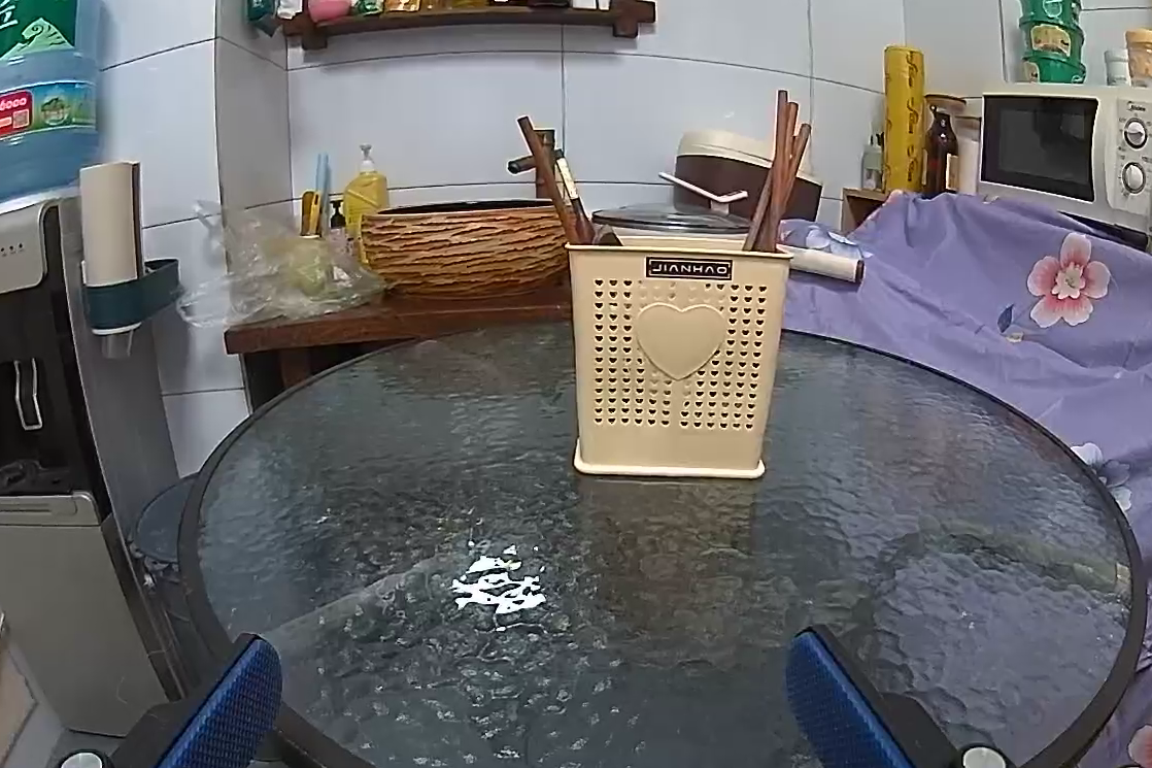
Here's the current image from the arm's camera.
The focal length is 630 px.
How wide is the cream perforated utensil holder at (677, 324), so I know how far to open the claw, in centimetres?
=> Looks like 13.1 cm.
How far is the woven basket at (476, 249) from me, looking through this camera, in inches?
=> About 36.2 in.
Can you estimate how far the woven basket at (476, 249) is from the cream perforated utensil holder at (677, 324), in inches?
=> It comes to 24.0 in.
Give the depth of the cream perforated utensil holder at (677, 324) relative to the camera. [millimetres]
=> The cream perforated utensil holder at (677, 324) sits about 382 mm away.
